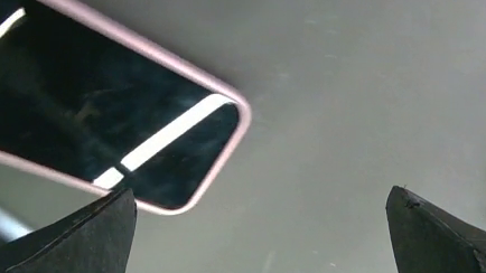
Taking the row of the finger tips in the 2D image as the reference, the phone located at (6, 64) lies above it.
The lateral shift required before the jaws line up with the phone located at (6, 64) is 0.102m left.
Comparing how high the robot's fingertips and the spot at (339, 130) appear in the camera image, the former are lower.
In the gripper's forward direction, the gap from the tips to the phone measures 0.054m.
